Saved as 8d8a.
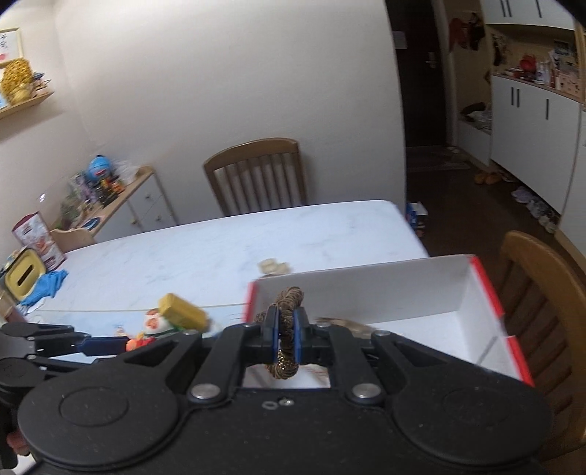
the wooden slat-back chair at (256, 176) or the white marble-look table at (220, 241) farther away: wooden slat-back chair
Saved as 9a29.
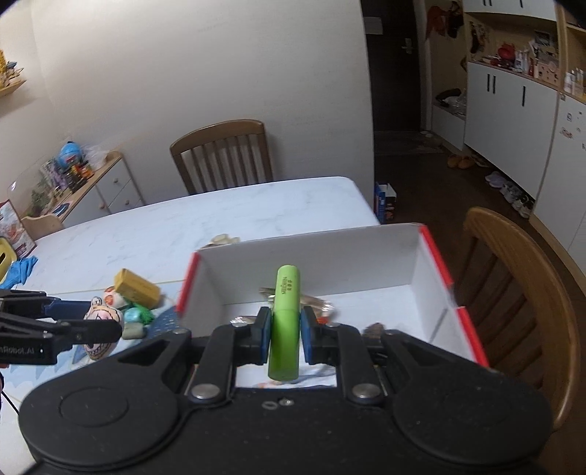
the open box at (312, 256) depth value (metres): 0.331
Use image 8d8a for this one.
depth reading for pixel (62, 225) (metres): 0.871
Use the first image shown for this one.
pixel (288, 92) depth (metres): 1.074
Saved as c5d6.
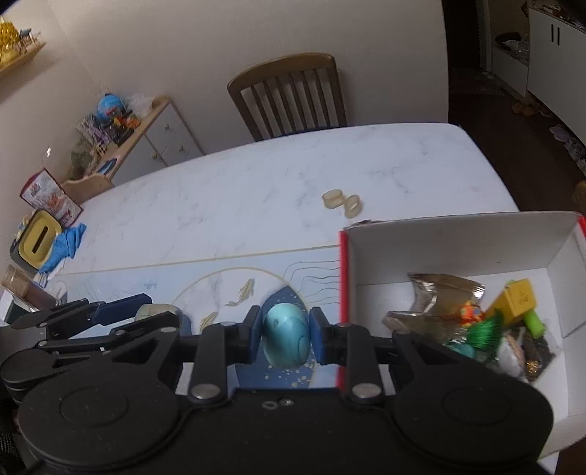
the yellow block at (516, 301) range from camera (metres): 0.179
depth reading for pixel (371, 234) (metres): 0.242
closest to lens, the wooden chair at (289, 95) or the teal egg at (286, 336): teal egg
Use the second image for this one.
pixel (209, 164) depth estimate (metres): 1.236
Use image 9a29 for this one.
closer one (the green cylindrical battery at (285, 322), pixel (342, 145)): green cylindrical battery at (285, 322)
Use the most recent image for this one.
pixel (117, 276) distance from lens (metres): 0.481
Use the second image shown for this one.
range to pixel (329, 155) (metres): 1.311
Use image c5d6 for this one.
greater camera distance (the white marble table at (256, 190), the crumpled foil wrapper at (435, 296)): white marble table
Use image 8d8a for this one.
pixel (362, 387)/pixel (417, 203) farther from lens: pixel (417, 203)
